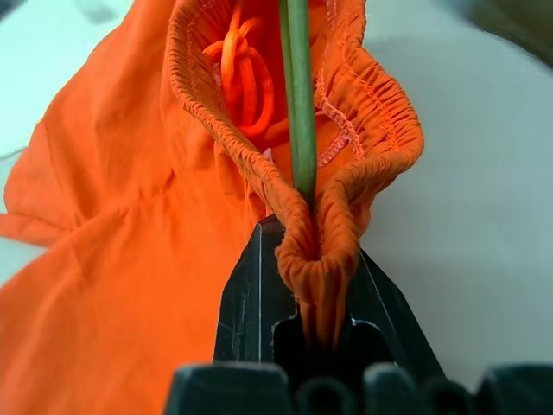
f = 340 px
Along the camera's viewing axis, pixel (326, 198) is 2.6 in out.
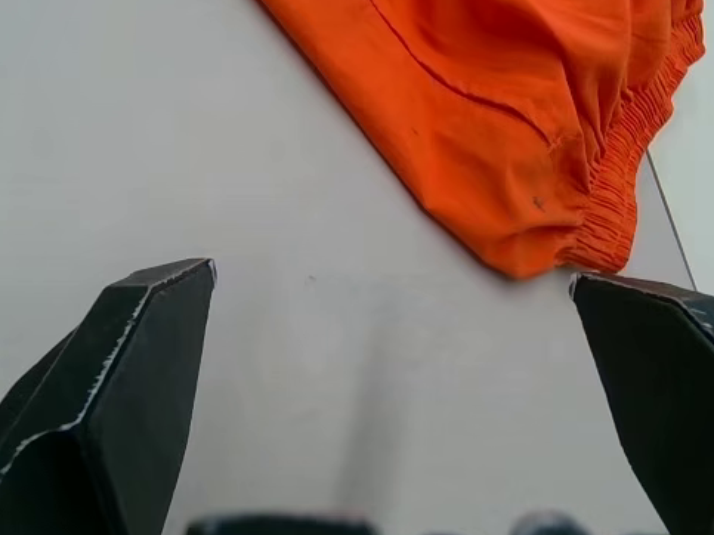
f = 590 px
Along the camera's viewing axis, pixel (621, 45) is 9.4 in out.
